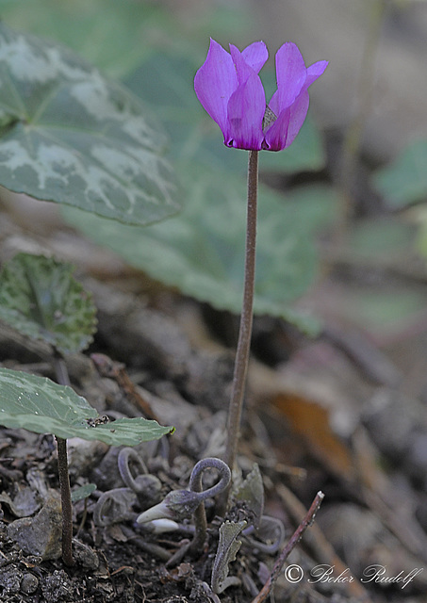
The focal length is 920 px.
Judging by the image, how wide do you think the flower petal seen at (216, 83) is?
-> 1.0 centimeters
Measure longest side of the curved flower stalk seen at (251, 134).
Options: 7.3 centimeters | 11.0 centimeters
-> 11.0 centimeters
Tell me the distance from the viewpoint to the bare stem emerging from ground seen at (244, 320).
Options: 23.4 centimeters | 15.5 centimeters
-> 23.4 centimeters
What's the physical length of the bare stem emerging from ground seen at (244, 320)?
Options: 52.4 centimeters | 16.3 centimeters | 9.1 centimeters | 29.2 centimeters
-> 9.1 centimeters
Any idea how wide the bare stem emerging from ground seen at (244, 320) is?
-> 0.2 centimeters
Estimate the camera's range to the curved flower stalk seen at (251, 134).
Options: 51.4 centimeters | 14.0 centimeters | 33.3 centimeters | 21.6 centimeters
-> 21.6 centimeters
